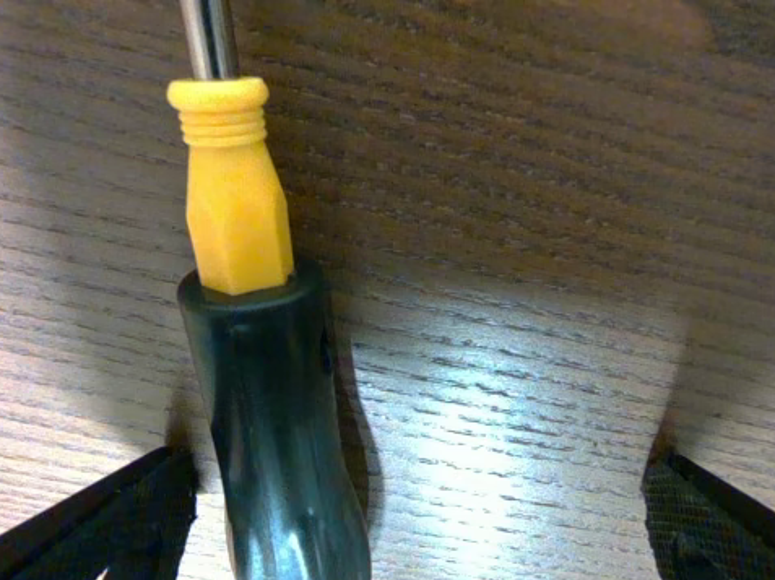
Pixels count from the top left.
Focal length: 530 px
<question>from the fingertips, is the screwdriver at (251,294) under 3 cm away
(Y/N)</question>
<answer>N</answer>
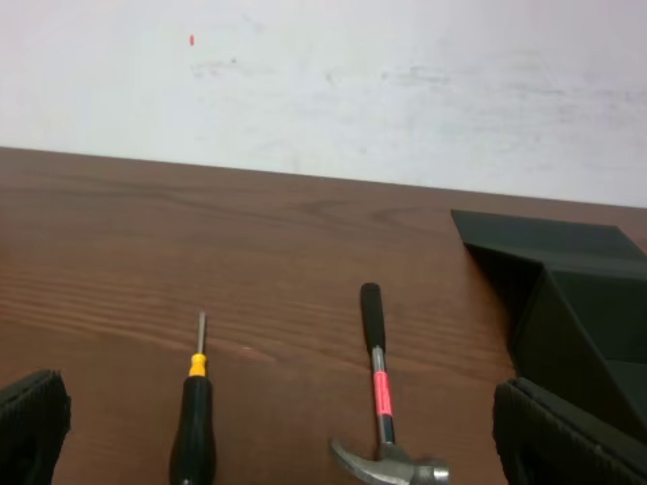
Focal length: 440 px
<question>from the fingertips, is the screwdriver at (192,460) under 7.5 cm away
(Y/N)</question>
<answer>N</answer>
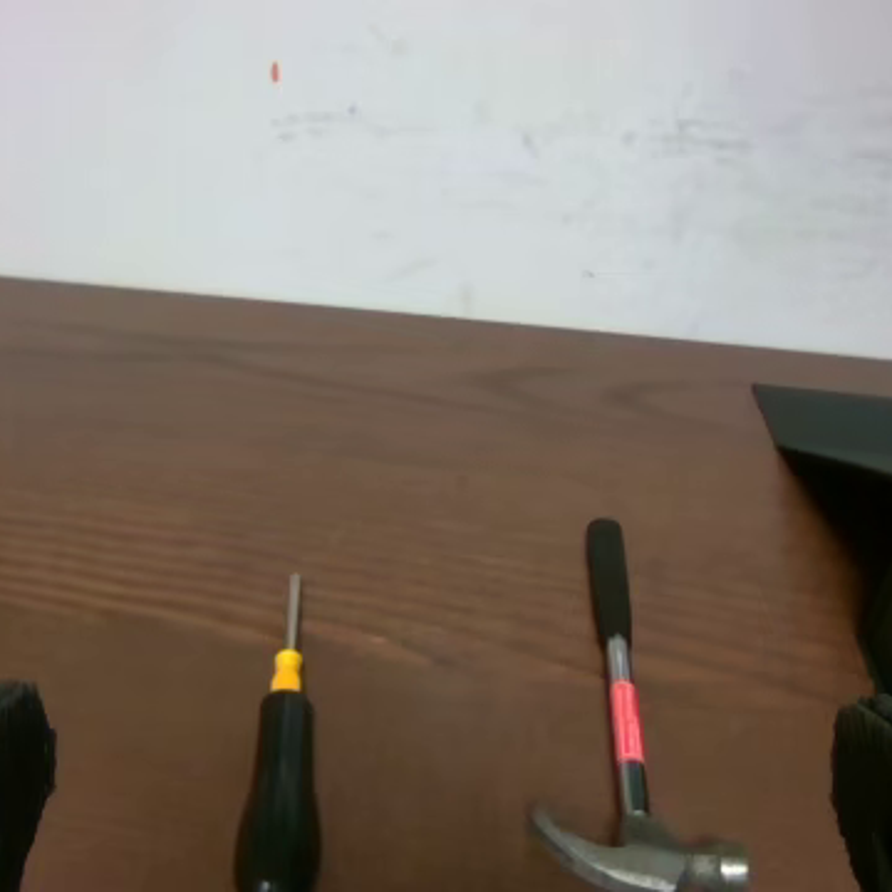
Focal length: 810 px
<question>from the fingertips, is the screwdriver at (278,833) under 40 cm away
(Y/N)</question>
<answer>Y</answer>
